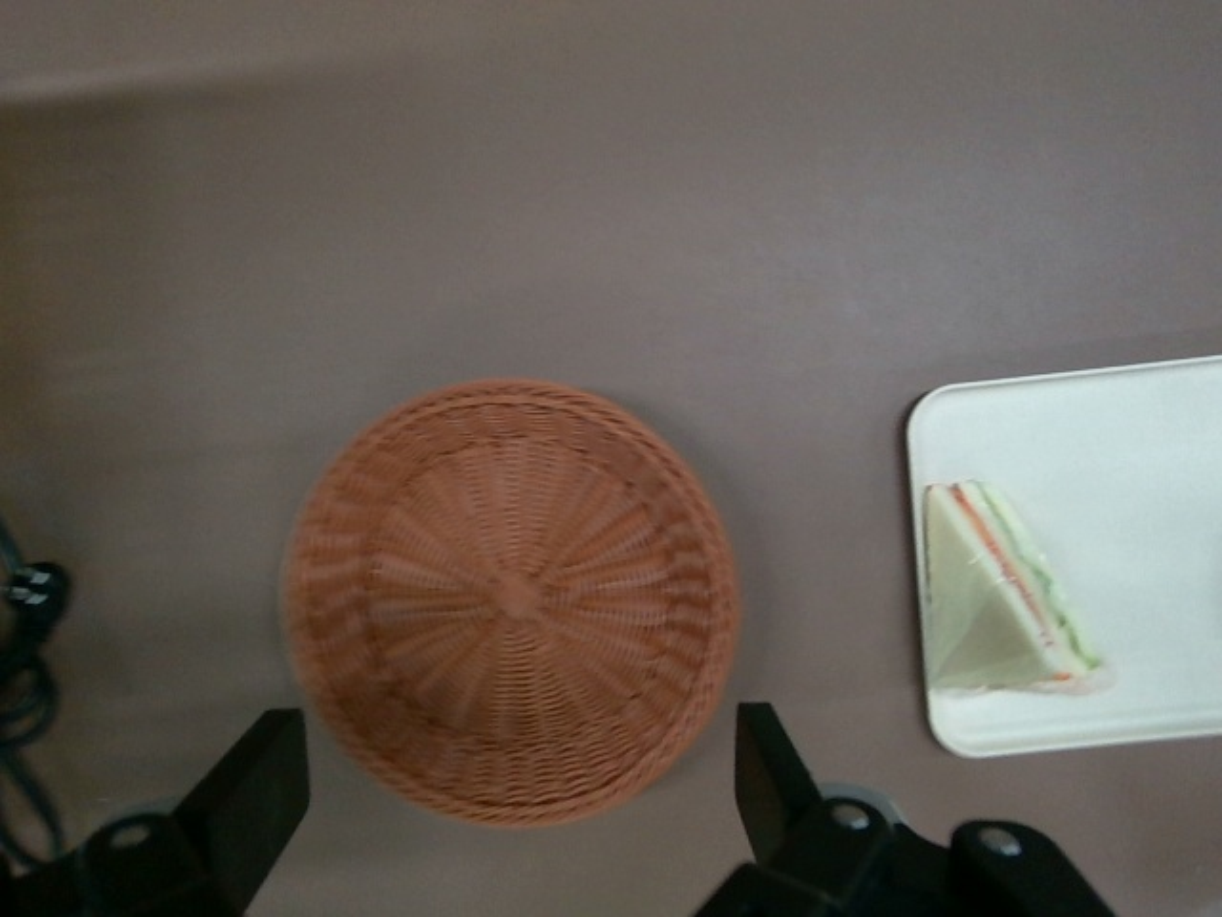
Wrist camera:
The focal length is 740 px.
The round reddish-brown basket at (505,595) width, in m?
0.291 metres

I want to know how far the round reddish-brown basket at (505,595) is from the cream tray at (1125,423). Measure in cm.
45.0 centimetres

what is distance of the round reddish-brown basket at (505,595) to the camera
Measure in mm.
522 millimetres

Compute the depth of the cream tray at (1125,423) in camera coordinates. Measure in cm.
51.3 centimetres

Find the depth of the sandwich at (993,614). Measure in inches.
19.0 inches

